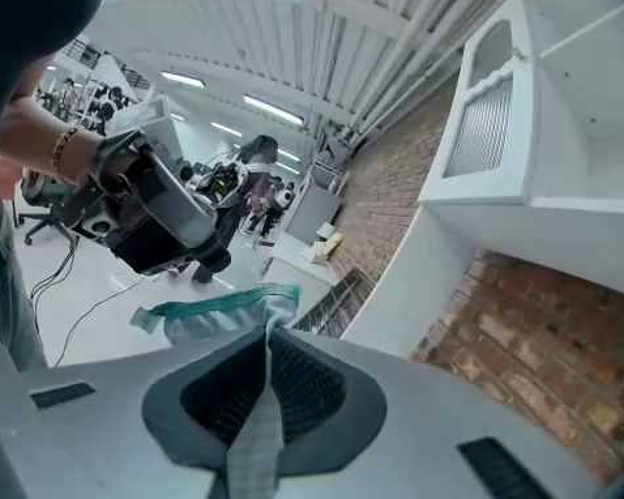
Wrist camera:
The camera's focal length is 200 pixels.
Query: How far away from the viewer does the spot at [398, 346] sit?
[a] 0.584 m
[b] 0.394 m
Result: a
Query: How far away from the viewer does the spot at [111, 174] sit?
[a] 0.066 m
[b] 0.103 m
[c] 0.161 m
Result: b
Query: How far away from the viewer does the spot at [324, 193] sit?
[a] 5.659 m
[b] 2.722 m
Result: b
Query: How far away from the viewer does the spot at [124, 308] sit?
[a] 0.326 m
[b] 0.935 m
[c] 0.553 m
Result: b
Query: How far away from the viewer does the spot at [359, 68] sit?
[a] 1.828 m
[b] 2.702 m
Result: a
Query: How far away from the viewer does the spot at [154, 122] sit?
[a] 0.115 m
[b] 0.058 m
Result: a
